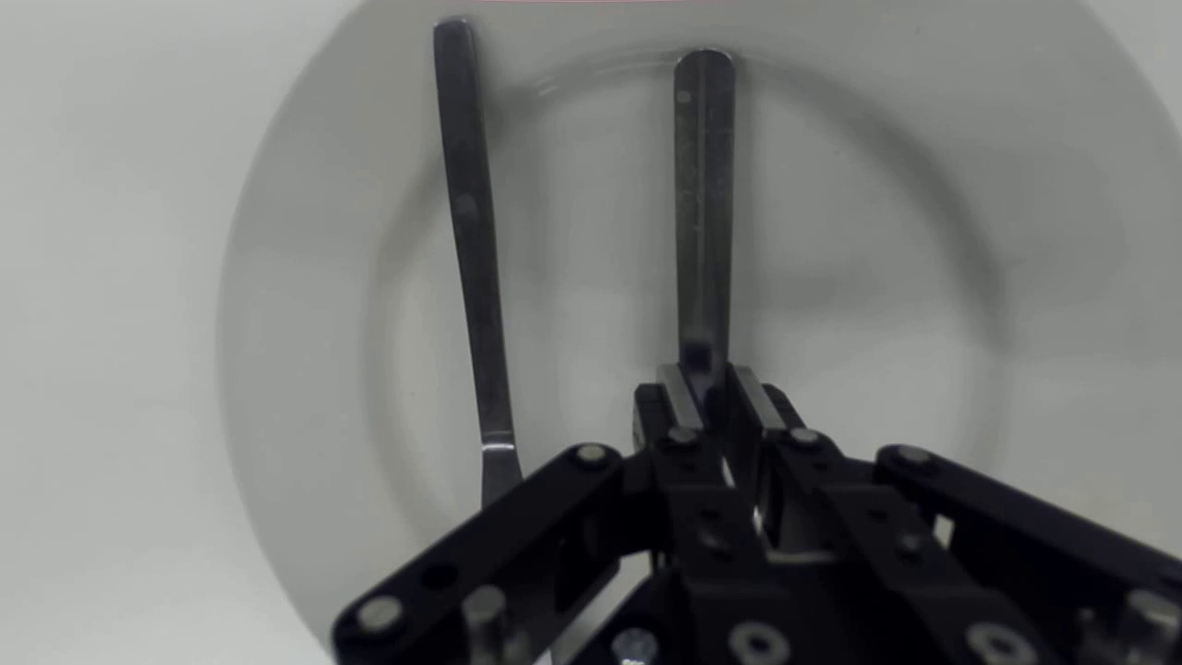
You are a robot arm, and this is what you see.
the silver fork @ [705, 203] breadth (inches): 0.6
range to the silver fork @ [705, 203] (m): 0.166
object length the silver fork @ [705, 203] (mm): 89
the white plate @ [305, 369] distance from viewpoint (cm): 18.8
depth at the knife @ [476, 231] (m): 0.170
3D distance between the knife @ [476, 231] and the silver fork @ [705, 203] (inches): 2.4
